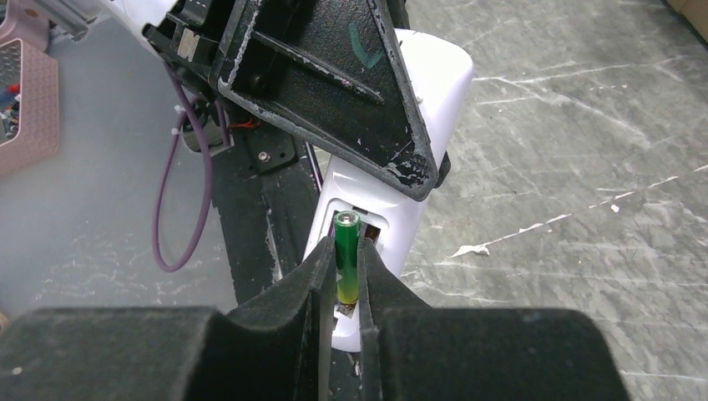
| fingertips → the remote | 3.1 cm |
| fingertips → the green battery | 1.2 cm |
